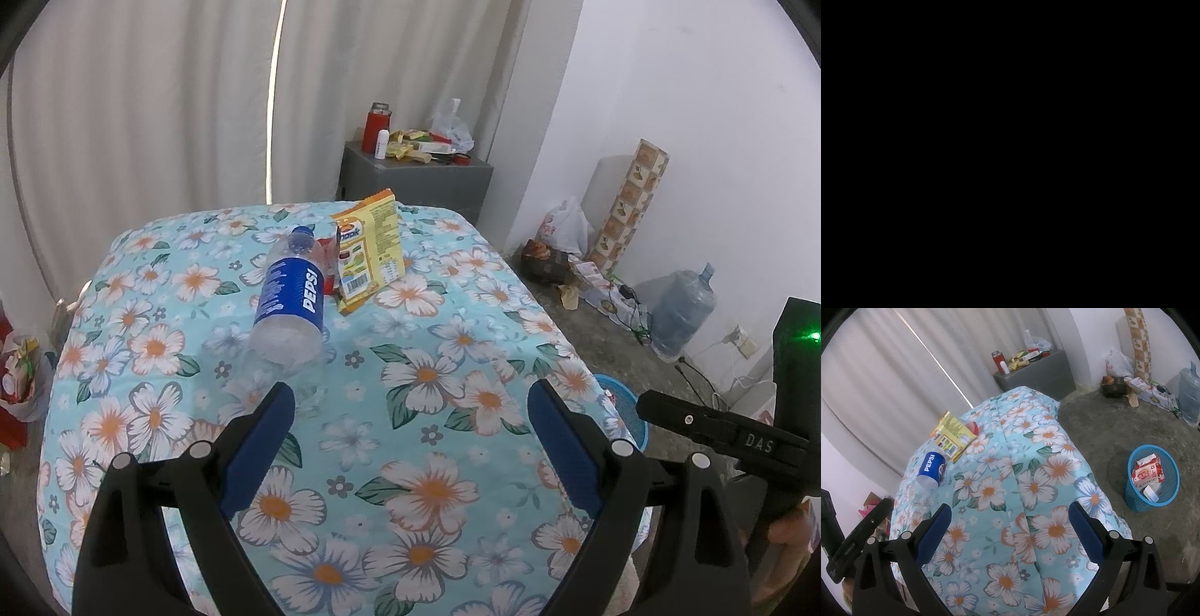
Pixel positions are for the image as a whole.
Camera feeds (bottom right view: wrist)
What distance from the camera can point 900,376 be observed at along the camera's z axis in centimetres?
73.5

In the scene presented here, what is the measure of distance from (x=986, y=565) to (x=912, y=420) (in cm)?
127.1

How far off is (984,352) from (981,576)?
4.321ft

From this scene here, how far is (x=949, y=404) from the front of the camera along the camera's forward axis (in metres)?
1.035

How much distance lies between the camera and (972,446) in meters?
0.357

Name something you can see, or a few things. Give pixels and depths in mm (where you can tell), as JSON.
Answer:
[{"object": "bottle", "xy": [931, 470], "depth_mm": 312}, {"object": "red-white wrapper", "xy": [1146, 471]}]

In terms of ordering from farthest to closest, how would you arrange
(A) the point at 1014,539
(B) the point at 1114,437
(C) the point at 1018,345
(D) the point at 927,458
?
(C) the point at 1018,345 > (B) the point at 1114,437 > (D) the point at 927,458 > (A) the point at 1014,539

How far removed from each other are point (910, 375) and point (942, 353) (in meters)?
0.306

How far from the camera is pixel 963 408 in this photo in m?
1.095

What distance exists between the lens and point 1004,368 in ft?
2.876

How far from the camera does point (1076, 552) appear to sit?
14.2 cm

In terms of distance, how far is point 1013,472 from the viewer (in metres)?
0.259

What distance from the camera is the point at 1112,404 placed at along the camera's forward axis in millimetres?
820

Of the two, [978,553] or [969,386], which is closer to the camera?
[978,553]

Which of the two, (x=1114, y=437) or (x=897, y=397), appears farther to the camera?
(x=897, y=397)

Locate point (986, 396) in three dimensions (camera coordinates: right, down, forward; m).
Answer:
(-0.184, -0.563, 1.098)

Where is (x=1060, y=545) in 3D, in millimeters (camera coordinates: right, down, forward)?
(66, 102, 158)

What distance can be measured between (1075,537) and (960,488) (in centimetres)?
23.2
